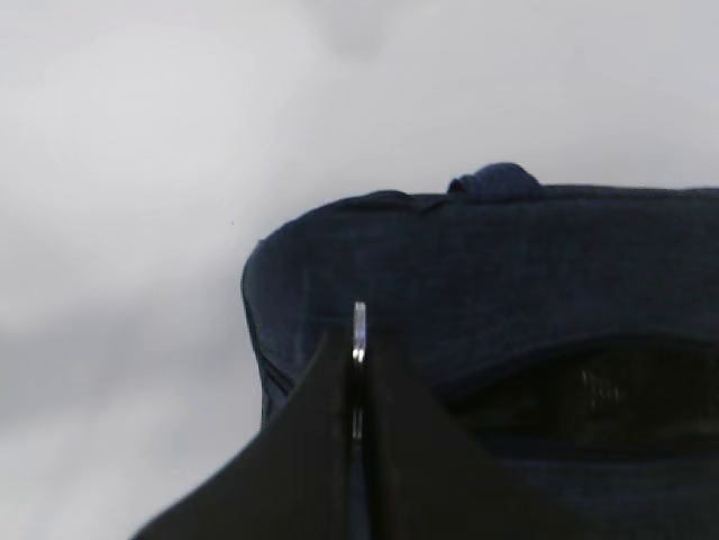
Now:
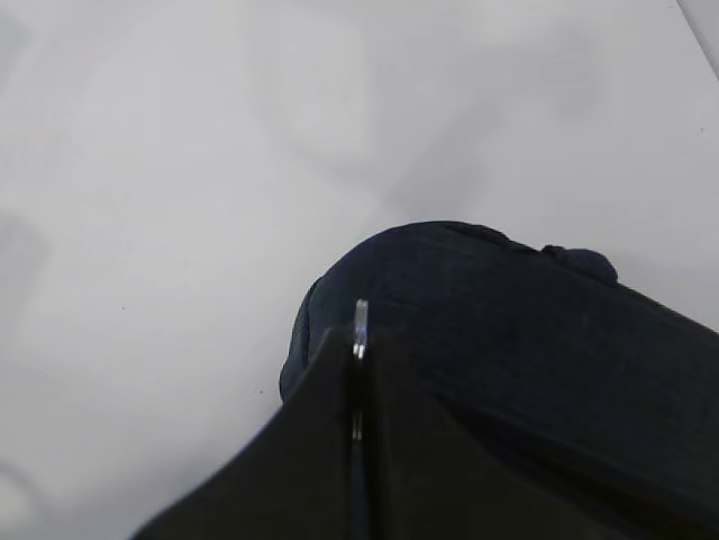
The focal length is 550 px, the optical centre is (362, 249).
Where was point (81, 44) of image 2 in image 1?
out of view
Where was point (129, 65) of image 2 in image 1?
out of view
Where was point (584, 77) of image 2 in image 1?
out of view
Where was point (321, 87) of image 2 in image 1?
out of view
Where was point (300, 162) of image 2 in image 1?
out of view
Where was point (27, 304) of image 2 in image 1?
out of view
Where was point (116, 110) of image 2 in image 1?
out of view
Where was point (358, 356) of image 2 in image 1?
on the gripper
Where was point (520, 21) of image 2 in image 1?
out of view
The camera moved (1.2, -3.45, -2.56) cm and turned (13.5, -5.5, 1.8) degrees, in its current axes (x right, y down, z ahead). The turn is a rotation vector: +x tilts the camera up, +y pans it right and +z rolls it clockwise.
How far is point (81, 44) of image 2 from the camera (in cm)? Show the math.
Same point in image 1: out of view, so can't triangulate
Depth ≈ 44.1 cm
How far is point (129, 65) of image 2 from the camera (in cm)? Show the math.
Same point in image 1: out of view, so can't triangulate
Depth ≈ 43.6 cm
